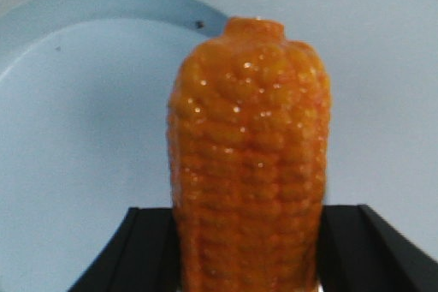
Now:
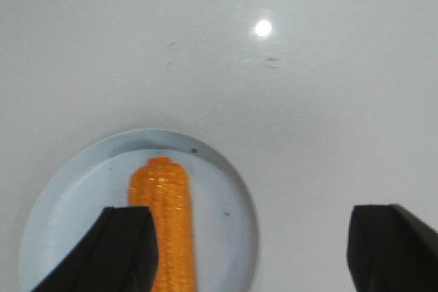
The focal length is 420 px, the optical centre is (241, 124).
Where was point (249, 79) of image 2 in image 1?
out of view
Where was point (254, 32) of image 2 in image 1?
out of view
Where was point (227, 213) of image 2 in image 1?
hidden
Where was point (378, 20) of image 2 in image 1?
out of view
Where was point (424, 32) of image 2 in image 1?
out of view
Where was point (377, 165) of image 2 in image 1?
out of view
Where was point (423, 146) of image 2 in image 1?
out of view
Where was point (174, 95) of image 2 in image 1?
out of view
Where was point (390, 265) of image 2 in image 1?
on the gripper
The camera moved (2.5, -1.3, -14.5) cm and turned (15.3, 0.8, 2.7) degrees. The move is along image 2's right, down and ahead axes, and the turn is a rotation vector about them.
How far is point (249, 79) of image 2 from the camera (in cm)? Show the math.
Same point in image 1: out of view, so can't triangulate
Depth ≈ 36.5 cm
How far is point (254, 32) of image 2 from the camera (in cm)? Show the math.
Same point in image 1: out of view, so can't triangulate
Depth ≈ 37.6 cm
